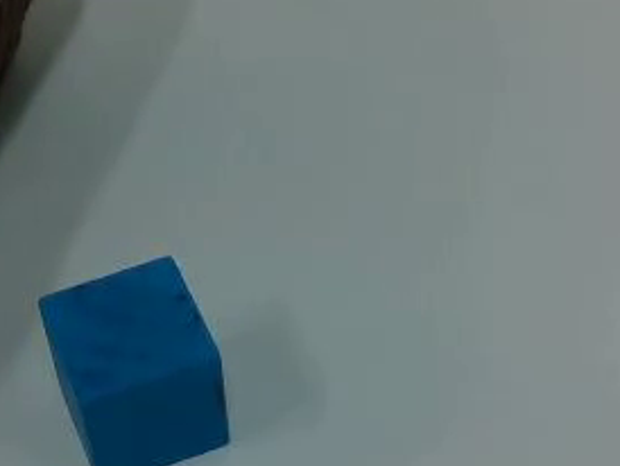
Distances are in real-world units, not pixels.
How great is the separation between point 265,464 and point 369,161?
0.518 feet

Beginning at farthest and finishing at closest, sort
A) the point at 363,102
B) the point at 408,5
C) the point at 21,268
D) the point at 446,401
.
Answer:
the point at 408,5
the point at 363,102
the point at 21,268
the point at 446,401

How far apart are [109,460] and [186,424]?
2.9cm

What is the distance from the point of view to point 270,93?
1.999 ft

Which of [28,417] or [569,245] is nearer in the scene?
[28,417]

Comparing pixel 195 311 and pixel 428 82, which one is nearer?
pixel 195 311

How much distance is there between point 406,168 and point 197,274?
0.329 ft

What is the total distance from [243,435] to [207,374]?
4.6 cm

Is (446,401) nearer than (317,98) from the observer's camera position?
Yes

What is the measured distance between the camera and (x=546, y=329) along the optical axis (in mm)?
512

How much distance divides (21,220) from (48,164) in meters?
0.03

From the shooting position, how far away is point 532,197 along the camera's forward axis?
0.56 metres

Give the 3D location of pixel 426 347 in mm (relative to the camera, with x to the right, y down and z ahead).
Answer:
(42, 42, 507)

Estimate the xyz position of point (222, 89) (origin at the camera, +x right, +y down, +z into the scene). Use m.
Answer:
(-0.038, -0.063, 0.613)

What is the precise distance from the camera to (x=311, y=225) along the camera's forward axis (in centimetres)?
55.3

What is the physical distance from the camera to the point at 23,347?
51.0 cm

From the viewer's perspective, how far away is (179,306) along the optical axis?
1.498ft

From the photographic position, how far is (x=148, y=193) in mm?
567

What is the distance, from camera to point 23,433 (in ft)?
1.58

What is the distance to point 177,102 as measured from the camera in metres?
0.61

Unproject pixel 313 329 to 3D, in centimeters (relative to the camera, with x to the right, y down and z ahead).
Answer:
(0.1, 3.6, 51.4)

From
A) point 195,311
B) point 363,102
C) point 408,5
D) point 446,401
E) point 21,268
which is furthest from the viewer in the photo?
point 408,5
